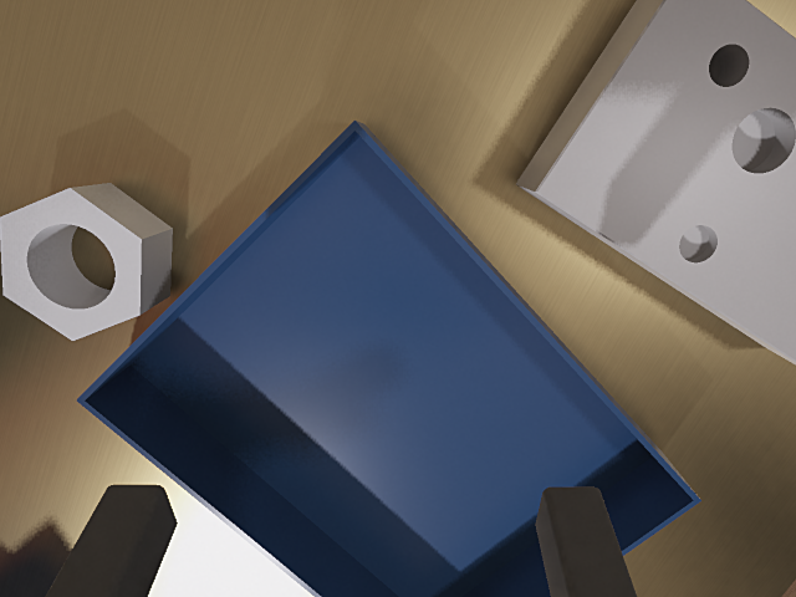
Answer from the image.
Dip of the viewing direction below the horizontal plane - 74 deg
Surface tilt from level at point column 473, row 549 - 0 deg
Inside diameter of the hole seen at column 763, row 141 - 16 mm
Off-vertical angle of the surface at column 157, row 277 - 0 deg
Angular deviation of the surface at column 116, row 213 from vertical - 1 deg
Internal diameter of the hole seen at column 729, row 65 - 10 mm
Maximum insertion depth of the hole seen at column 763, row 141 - 8 mm
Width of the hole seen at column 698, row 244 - 10 mm
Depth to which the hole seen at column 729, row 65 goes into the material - 13 mm
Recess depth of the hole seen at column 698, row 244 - 4 mm
